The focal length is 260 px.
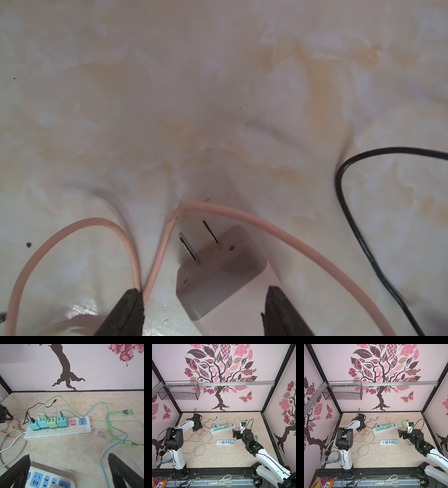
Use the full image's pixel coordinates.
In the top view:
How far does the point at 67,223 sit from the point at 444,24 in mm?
222

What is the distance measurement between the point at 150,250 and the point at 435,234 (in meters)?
0.156

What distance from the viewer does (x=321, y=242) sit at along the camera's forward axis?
144 millimetres

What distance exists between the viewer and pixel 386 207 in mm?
148

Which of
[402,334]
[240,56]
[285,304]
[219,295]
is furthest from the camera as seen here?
[402,334]

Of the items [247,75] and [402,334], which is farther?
[402,334]

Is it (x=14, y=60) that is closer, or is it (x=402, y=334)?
(x=14, y=60)

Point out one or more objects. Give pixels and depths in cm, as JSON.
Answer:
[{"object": "prongs", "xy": [211, 233], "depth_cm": 13.6}, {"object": "pale pink plug", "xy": [220, 294], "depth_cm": 11.1}, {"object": "bench", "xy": [108, 60], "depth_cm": 12.3}]

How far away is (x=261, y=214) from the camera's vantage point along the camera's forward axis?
0.139 metres

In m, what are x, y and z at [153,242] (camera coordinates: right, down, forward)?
(-0.038, 0.036, 0.132)

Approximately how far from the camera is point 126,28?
0.123 m

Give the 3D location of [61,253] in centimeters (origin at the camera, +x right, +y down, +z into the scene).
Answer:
(-8.5, 4.1, 12.6)

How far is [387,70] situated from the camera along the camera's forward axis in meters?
0.143

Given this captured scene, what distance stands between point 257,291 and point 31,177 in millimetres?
121

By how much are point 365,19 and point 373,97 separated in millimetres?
39

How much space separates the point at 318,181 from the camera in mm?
142

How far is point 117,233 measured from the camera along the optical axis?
129 millimetres

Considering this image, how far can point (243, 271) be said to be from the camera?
0.368 ft
